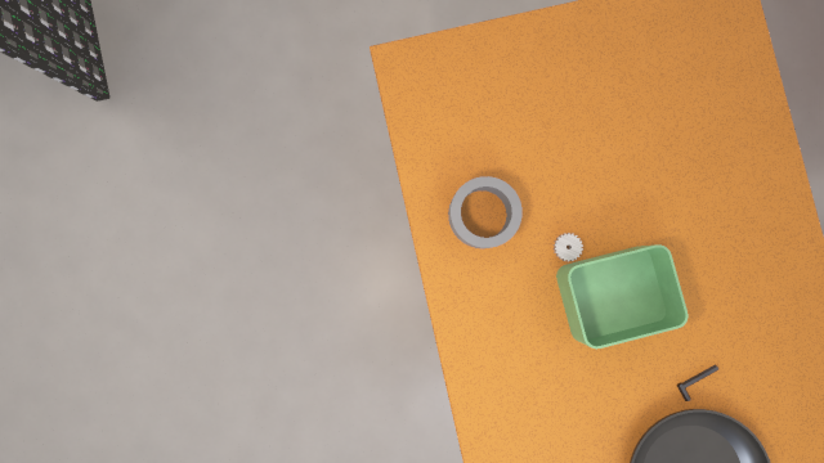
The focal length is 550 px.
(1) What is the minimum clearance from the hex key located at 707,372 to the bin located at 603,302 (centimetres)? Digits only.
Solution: 9.4
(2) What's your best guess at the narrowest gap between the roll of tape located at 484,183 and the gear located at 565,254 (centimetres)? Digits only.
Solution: 6.6
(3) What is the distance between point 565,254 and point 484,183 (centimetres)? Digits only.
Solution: 17.0
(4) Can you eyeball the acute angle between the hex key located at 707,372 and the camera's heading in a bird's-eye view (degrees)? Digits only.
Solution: 59
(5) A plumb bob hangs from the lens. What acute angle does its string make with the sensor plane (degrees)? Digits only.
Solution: 87
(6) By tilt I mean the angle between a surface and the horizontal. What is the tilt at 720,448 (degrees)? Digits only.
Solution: 0
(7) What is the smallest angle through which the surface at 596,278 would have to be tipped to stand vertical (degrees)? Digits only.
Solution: 90
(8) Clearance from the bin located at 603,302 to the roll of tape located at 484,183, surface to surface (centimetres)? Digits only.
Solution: 9.3
